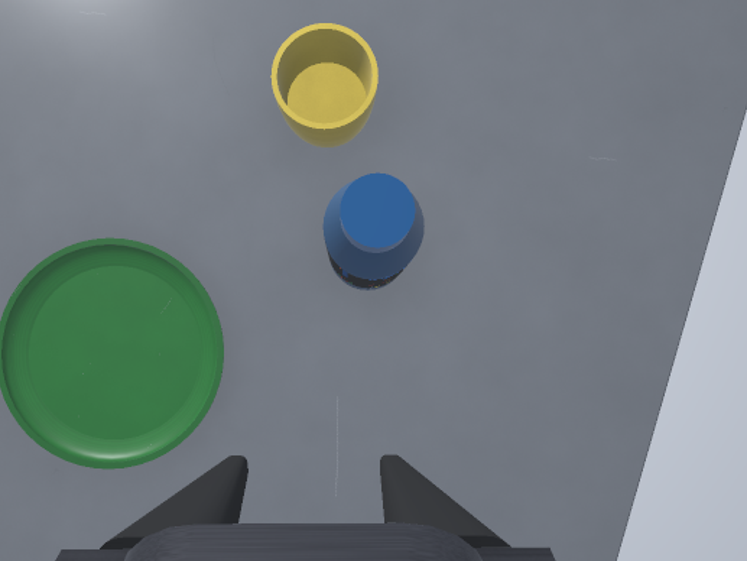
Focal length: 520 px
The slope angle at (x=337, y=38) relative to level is 88°.
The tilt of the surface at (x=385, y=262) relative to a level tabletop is 63°.
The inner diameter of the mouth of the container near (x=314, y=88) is 5 centimeters.
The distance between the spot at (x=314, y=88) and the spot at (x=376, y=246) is 15 centimeters.
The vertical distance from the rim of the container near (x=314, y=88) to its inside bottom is 3 centimeters.
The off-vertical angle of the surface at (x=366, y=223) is 90°.
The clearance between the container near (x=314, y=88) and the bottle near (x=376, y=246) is 4 centimeters.
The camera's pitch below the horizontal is 83°.
